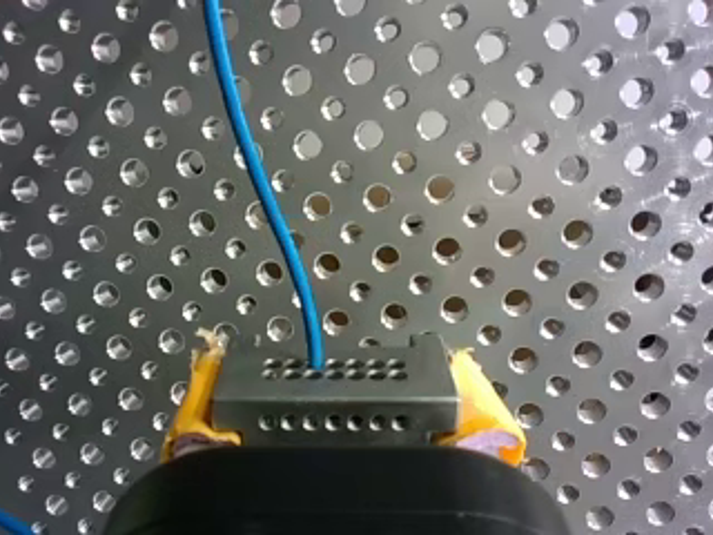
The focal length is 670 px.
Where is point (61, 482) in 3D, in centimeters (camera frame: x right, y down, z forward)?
(-11.3, 8.3, 25.1)

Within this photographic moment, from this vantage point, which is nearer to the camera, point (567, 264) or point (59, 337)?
point (567, 264)

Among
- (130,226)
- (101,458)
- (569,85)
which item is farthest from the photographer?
(101,458)

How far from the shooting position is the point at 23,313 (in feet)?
0.779

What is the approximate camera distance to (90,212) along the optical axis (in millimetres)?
227

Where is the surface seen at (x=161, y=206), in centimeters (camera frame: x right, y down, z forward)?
(-6.6, -2.1, 22.5)

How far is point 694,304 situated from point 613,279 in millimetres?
26

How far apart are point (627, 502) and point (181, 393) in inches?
6.33

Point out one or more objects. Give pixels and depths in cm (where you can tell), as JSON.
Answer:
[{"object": "blue cable", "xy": [266, 201]}, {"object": "dark connector", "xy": [335, 409], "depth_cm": 10.8}, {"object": "holed desk", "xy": [573, 224], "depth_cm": 21.9}]

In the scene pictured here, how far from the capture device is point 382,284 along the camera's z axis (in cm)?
22.5

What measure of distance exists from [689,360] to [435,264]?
0.087 meters

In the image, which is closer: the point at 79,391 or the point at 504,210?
the point at 504,210

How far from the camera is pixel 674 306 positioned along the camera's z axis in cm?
21.9

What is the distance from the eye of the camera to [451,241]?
0.223m

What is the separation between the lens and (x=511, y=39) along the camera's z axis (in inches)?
8.10

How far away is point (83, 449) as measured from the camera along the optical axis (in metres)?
0.247

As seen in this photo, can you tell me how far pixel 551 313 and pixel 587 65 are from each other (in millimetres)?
77

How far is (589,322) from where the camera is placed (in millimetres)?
222
